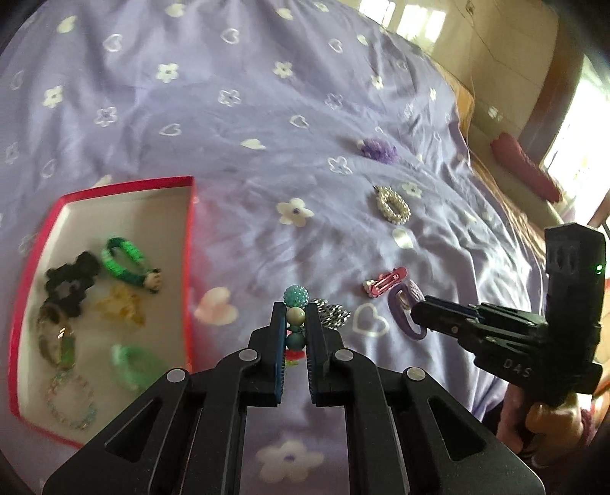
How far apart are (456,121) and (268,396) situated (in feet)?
3.190

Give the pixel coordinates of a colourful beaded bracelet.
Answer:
(295, 312)

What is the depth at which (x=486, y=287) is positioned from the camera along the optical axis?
0.269 m

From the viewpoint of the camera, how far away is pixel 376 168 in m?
0.392

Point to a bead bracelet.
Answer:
(70, 399)

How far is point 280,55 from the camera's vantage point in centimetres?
37.7

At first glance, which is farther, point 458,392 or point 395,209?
point 395,209

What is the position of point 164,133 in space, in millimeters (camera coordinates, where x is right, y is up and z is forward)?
(-212, 192, 306)

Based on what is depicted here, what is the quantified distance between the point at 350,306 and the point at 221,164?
24.7 cm

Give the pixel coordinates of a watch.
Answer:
[57,338]

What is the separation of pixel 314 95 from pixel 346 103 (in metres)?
0.084

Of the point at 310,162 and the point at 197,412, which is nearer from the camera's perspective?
the point at 197,412

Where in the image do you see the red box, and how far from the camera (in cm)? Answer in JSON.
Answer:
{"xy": [152, 219], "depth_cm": 23.5}

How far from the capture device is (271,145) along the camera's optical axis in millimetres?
351

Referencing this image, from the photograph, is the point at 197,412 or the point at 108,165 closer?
the point at 197,412

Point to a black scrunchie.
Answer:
[70, 281]

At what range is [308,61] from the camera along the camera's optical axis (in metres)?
0.394

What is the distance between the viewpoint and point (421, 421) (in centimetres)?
4.4

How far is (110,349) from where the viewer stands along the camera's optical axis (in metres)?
0.143

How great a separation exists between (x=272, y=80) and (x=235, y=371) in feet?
1.719

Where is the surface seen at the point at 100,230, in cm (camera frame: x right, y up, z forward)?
(-23.1, 2.4, 21.1)

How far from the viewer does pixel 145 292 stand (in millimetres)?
184
